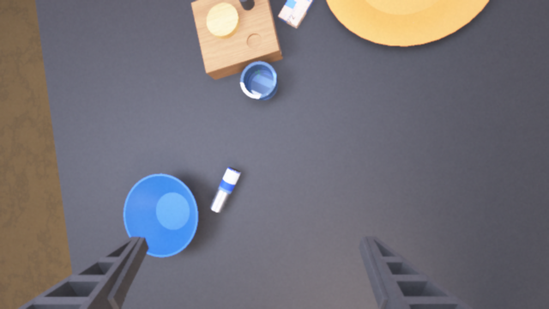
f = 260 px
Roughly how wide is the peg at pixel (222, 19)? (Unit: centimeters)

Approx. 4.9 centimeters.

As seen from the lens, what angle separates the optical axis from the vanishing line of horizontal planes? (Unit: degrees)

Approx. 79 degrees.

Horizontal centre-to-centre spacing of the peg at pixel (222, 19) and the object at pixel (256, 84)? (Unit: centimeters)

Approx. 10.3 centimeters.

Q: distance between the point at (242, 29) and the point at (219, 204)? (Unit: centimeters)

Approx. 26.7 centimeters.

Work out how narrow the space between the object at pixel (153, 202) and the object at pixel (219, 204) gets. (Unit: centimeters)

Approx. 2.1 centimeters.

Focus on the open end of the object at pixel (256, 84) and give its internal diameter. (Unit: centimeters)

Approx. 4.6 centimeters.

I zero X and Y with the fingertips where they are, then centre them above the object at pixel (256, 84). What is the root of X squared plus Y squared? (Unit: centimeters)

Approx. 17.0 centimeters.

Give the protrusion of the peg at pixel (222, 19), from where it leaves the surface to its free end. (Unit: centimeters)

Approx. 1.0 centimeters.

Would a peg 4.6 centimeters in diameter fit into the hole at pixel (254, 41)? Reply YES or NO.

NO.

